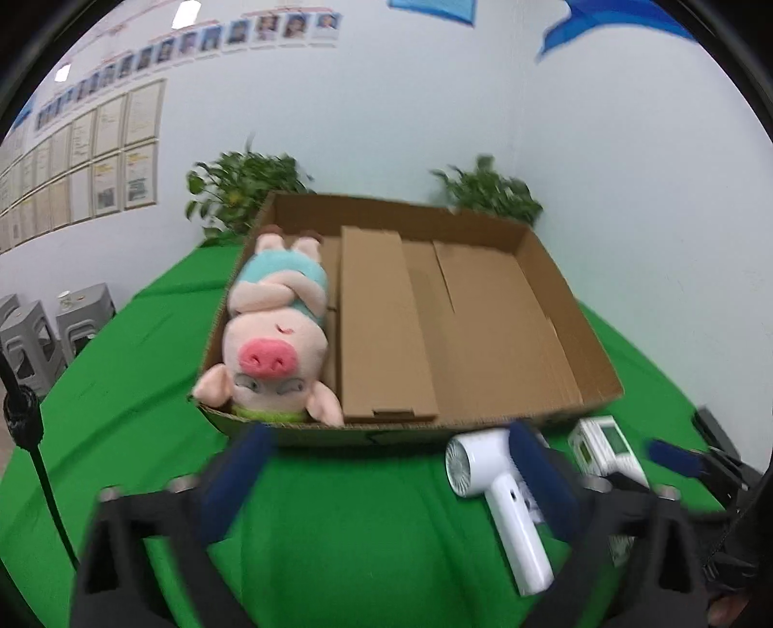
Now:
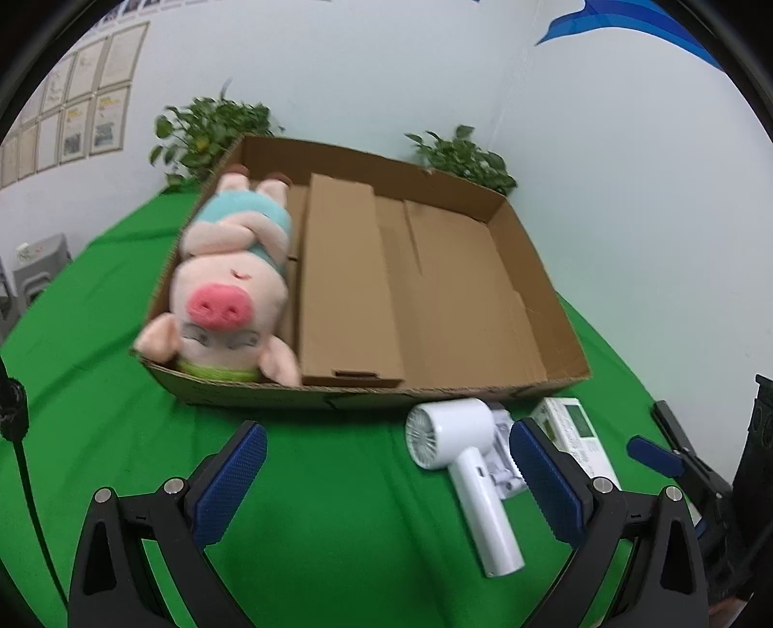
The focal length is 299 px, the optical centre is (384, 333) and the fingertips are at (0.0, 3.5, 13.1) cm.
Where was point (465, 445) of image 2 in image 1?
[498, 471]
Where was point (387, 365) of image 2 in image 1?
[422, 402]
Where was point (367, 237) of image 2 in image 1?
[397, 285]
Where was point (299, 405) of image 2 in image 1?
[344, 442]
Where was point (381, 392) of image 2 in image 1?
[418, 427]
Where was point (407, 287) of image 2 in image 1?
[440, 328]
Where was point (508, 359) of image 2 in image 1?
[541, 386]
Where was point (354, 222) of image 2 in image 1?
[384, 271]
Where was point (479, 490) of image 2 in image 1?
[512, 513]
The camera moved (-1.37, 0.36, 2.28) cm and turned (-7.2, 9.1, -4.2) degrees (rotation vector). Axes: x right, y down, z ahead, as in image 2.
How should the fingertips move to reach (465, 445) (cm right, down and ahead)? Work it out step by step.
Same point in image 1: (498, 471)
Lens distortion: too large to triangulate
Estimated depth: about 22.3 cm
Right of the camera: about 6.5 cm
Down from the camera: about 9.0 cm
From the fingertips = (right, down, depth) - fingertips = (6.5, 9.0, 22.3) - (0.0, 3.5, 13.1) = (6.5, 5.5, 9.2) cm
If I closed now, would that point be between the fingertips? no
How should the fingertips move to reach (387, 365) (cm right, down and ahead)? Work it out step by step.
Same point in image 1: (422, 402)
Lens distortion: too large to triangulate
Estimated depth: about 22.9 cm
Right of the camera = (x - centre x) * depth / focal length = (387 - 384) * 22.9 / 299 = 0.2 cm
Down from the camera = (y - centre y) * depth / focal length = (365 - 333) * 22.9 / 299 = 2.5 cm
From the fingertips = (right, down, depth) - fingertips = (0.2, 2.5, 22.9) - (0.0, 3.5, 13.1) = (0.2, -1.0, 9.8) cm
If I closed now, would that point be between the fingertips? no
